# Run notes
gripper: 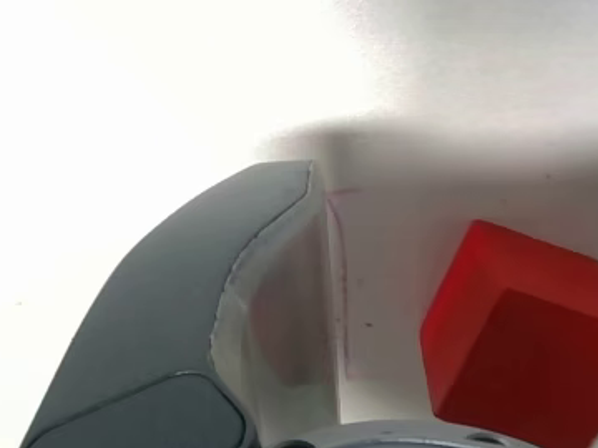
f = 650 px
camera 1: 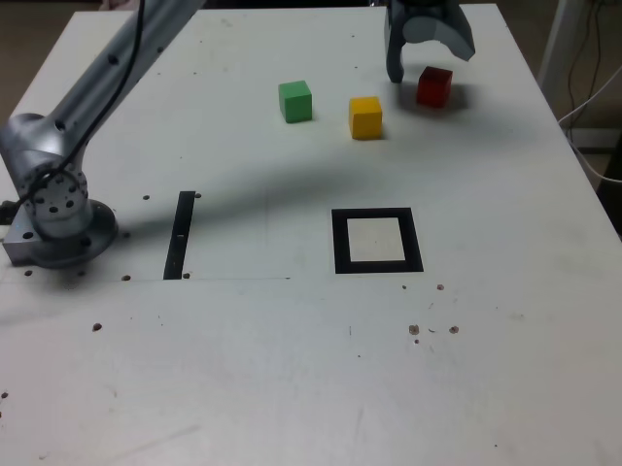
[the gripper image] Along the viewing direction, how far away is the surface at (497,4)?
0.155 m
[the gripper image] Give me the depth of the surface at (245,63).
0.165 m
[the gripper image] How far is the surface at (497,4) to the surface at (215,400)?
0.124 m
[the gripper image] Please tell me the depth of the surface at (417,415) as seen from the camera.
0.205 m
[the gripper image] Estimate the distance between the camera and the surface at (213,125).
0.172 m
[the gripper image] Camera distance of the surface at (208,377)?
0.075 m
